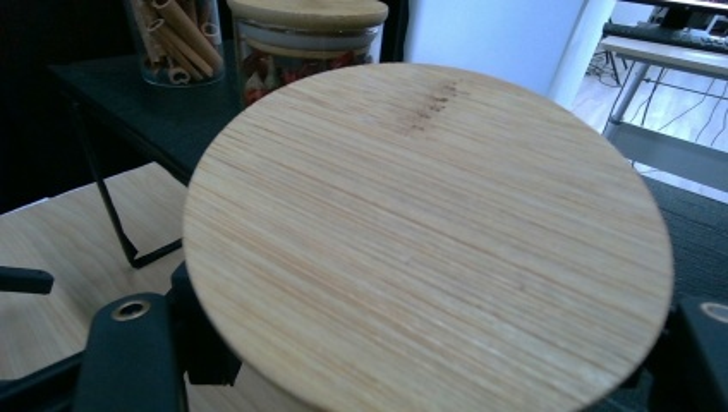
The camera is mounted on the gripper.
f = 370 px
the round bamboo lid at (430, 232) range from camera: 68 millimeters
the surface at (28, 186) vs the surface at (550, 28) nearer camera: The surface at (28, 186)
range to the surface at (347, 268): 63 millimeters
